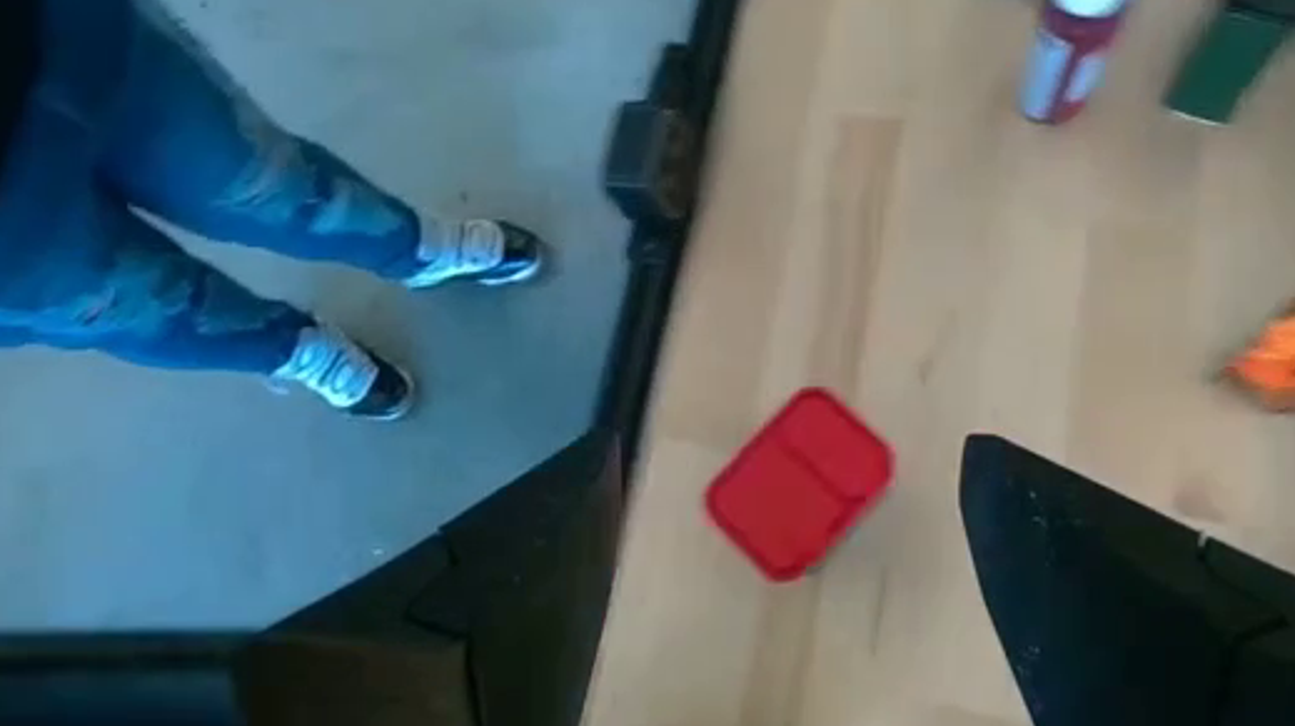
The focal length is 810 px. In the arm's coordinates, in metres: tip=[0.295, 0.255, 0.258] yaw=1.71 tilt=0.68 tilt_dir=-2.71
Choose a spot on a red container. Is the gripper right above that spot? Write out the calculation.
Red container: at (789, 497)
Spot straight below the gripper: (878, 538)
Gap right in the image ≈ -0.028 m
Gap up in the image ≈ 0.011 m
Image right, in the arm's axes = (cos(yaw), sin(yaw)) = (cos(1.71), sin(1.71)) = (-0.139, 0.990)
Image up, in the arm's axes = (-sin(yaw), cos(yaw)) = (-0.990, -0.139)
Move = gap right * image right + gap up * image up = -0.028 * (-0.139, 0.990) + 0.011 * (-0.990, -0.139) = (-0.007, -0.029) m
Target = tip + move = (0.295, 0.255) + (-0.007, -0.029) = (0.288, 0.226) m
Length of the move = sqrt((-0.007)^2 + (-0.029)^2) = 0.030 m
Lined up (within 0.02 m)? 0.030 >= 0.02, so no
